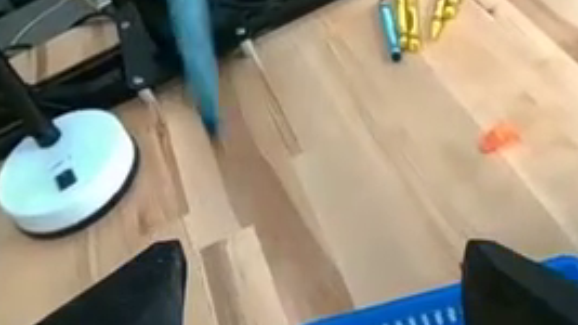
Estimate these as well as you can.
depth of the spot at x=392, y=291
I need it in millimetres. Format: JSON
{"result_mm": 443}
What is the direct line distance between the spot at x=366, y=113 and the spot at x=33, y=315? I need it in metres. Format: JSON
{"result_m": 0.30}
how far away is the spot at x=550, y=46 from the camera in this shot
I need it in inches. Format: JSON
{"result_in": 21}
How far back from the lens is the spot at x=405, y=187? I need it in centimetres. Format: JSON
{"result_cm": 49}
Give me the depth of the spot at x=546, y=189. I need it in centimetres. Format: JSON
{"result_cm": 46}
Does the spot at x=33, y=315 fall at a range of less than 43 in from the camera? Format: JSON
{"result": true}
